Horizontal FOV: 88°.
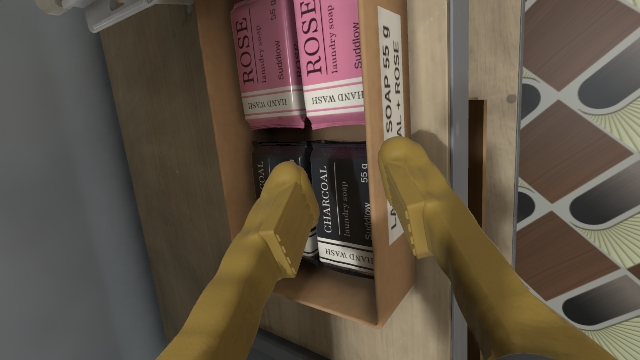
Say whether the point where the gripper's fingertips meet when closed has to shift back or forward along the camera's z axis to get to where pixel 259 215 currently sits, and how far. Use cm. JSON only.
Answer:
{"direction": "back", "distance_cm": 2.1}

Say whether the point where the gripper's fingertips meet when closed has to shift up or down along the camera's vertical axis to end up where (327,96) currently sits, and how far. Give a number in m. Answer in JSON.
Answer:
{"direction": "up", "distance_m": 0.048}

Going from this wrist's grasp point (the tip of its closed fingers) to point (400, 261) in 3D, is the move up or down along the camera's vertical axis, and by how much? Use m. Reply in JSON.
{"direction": "down", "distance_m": 0.047}

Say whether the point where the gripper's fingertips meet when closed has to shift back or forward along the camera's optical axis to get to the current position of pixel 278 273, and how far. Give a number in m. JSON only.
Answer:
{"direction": "back", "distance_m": 0.025}

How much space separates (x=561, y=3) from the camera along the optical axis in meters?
0.52

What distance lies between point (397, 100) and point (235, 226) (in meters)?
0.14

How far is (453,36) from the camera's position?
0.18m

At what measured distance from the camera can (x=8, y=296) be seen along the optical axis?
33.8 centimetres

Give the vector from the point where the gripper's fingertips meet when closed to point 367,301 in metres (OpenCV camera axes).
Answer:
(0.018, 0.073, 0.065)

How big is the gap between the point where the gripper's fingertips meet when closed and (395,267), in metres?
0.08

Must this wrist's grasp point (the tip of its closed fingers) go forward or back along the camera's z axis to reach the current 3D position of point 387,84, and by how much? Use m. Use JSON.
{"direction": "forward", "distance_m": 0.031}

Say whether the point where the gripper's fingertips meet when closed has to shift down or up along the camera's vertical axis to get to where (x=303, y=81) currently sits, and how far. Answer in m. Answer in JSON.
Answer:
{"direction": "up", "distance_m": 0.059}

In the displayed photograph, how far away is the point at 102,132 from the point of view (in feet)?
1.31

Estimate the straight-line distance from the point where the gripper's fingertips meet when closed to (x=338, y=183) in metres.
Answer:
0.06

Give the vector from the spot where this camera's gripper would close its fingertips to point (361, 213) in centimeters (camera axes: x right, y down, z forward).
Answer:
(1.3, 1.9, 5.8)

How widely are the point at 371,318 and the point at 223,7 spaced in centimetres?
21.6

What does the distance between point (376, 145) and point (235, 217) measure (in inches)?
4.87

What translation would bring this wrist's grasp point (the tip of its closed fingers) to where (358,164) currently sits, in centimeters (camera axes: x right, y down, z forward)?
(1.1, -1.0, 5.2)

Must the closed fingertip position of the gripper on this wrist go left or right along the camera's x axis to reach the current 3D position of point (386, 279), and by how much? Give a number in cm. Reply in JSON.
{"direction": "right", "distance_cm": 2.5}

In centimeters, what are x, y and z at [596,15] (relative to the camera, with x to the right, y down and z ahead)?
(42.1, -25.1, 50.3)
